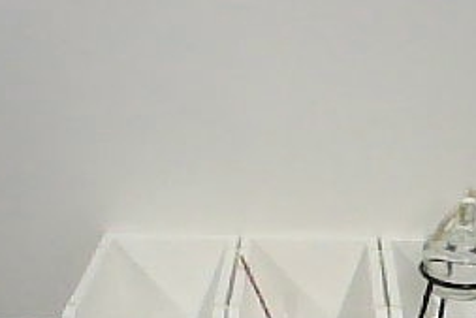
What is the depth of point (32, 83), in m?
0.989
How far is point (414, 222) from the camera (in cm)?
104.7
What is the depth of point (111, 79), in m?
0.984
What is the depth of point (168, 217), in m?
1.050
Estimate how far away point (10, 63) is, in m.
0.984
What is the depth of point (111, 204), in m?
1.041
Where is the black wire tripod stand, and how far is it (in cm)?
(429, 281), 104.7 cm
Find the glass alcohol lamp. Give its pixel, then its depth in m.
(463, 270), 0.941 m
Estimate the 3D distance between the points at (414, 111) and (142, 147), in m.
0.299
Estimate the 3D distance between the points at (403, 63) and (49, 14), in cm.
37.2
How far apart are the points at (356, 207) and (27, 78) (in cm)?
38.3
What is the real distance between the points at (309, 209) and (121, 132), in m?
0.223
